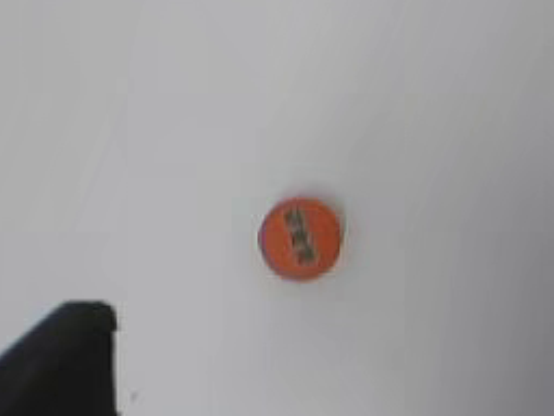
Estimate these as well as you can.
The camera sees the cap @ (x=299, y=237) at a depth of 14.8 in.
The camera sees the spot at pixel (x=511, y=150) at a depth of 15.4 in.
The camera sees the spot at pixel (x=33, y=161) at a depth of 15.7 in.
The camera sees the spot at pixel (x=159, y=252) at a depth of 15.3 in.
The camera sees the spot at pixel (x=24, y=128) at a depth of 15.8 in.
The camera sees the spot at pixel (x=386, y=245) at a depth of 15.2 in.
